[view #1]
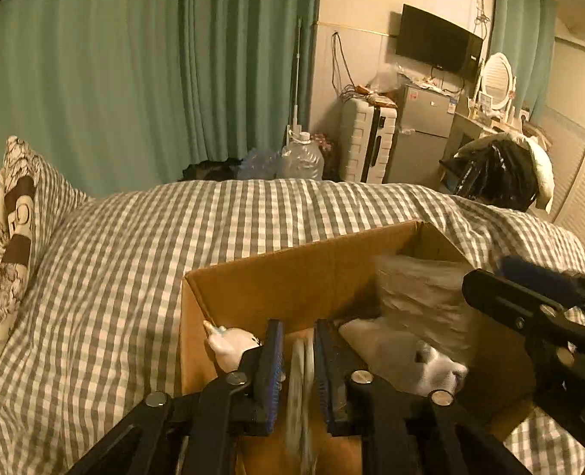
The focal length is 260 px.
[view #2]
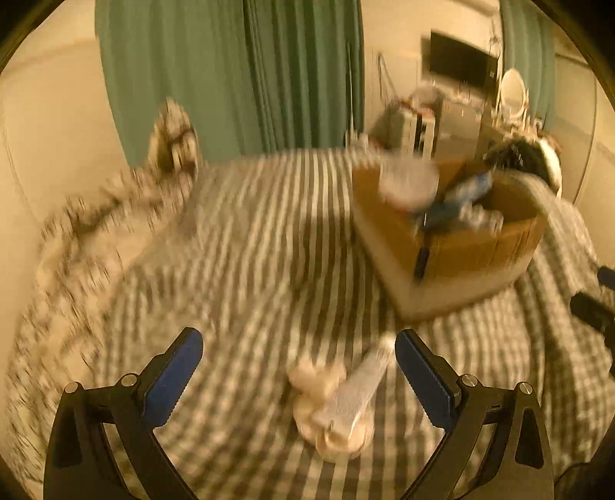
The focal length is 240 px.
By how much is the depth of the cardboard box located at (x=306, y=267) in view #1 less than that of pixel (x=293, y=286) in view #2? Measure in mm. 79
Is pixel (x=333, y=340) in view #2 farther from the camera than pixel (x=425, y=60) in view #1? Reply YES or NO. NO.
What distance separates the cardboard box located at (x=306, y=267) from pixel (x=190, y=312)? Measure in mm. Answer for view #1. 96
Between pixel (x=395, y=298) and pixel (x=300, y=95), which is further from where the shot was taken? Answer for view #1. pixel (x=300, y=95)
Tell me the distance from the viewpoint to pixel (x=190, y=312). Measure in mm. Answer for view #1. 166
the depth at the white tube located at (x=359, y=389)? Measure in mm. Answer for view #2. 164
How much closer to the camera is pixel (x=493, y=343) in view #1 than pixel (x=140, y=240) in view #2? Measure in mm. 144
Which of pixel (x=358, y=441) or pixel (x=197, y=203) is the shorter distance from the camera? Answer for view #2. pixel (x=358, y=441)
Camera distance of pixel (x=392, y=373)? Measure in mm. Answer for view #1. 162
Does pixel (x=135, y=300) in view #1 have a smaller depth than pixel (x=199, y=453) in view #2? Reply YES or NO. NO.
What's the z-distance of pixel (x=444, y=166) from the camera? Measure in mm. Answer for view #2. 296
